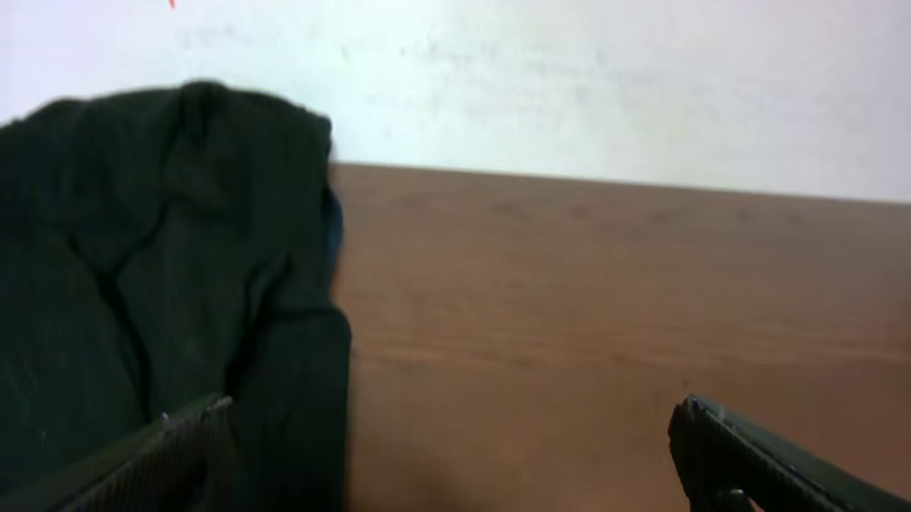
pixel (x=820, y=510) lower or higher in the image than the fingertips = lower
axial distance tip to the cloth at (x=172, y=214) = 0.23 metres
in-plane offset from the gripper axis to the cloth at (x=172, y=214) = left by 0.20 metres, down by 0.04 metres
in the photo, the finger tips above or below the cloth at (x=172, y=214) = below
